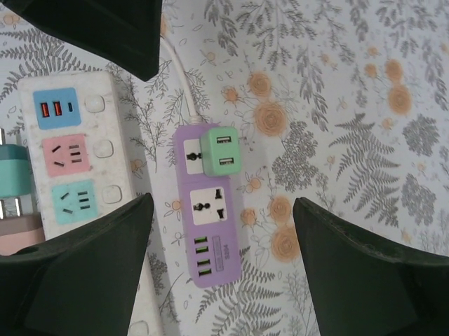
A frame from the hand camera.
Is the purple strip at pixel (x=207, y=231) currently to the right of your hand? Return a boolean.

False

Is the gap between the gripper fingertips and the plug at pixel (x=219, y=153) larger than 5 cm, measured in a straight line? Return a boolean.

True

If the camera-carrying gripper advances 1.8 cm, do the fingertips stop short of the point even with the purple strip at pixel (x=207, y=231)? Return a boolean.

True

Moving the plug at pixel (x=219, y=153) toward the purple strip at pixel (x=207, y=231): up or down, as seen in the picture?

Down.

